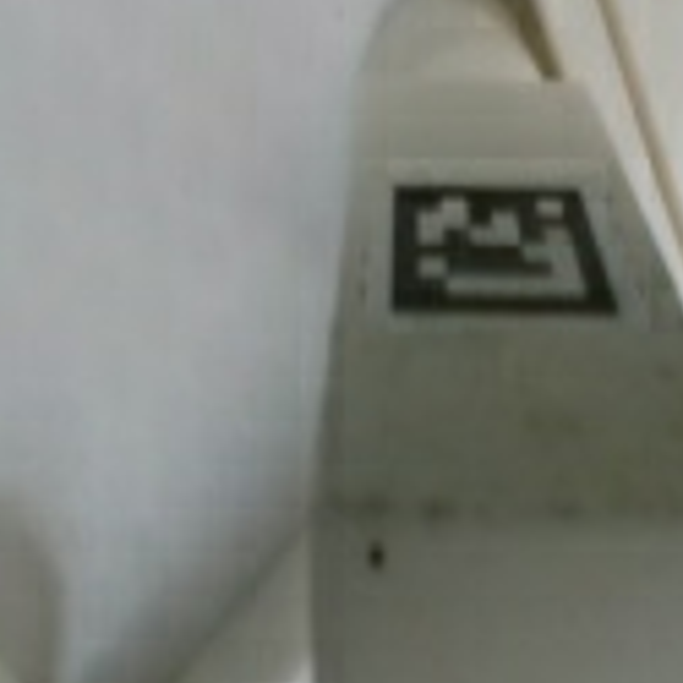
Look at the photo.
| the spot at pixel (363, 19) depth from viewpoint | 146 mm |
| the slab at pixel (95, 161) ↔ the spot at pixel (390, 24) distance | 51 mm |
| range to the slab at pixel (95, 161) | 151 mm |
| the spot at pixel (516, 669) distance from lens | 57 mm |
